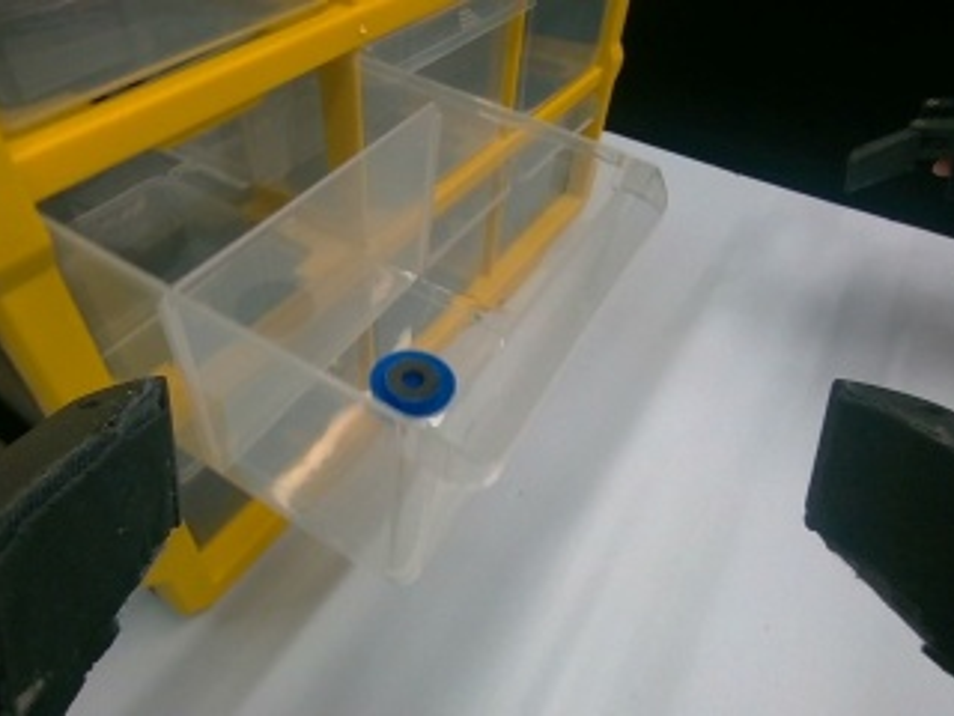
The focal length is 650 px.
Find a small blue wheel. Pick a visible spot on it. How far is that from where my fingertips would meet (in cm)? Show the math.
Where the fingertips would meet: at (490, 401), depth ≈ 11.4 cm
Small blue wheel: at (409, 377), depth ≈ 22.0 cm
Ahead = object depth − fingertip depth = 22.0 − 11.4 = 10.6 cm
Right of the fingertips ≈ -1.8 cm
Down from the fingertips ≈ -0.1 cm
Distance = √(ahead² + right² + down²) = √(10.6² + (-1.8)² + (-0.1)²) = 10.8 cm
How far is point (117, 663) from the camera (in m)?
0.270
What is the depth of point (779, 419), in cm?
37.8
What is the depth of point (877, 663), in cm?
28.4
